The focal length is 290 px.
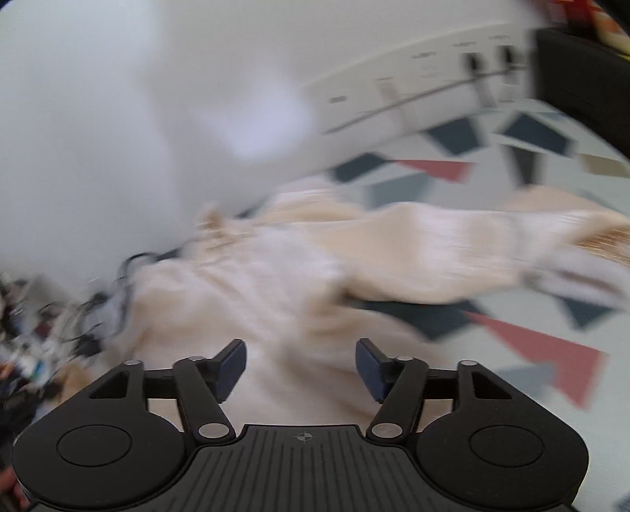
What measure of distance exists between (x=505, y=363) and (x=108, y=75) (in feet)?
2.237

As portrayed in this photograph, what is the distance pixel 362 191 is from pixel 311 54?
23.9 centimetres

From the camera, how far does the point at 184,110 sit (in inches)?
16.89

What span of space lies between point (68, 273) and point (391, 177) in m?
0.894

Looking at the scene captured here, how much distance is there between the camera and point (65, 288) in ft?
2.375

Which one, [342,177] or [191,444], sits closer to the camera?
[191,444]

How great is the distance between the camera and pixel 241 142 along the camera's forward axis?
1.573ft

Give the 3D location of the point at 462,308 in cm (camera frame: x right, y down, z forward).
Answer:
(14.6, 3.1, 23.4)

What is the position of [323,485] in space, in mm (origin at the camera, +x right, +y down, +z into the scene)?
(4, 36, 41)

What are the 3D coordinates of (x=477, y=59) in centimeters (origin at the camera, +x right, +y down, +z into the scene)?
(30.9, -37.2, 34.0)

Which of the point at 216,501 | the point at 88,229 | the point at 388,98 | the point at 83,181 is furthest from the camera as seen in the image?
the point at 88,229

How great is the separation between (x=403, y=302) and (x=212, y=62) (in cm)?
45.0

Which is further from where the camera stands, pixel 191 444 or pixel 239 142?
pixel 239 142

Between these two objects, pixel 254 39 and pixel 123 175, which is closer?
pixel 254 39

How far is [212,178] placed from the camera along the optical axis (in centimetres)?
52.8

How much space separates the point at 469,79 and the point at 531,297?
1.338ft

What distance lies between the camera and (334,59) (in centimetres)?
37.6

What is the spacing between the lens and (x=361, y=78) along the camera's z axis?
1.305ft

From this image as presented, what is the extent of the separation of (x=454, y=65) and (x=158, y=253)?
2.409 ft

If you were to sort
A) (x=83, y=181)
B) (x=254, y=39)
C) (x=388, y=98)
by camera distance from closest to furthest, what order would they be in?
(x=254, y=39) → (x=388, y=98) → (x=83, y=181)

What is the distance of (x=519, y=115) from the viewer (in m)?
0.345

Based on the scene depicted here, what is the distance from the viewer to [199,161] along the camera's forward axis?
1.646 feet

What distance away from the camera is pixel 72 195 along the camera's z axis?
52.2 cm
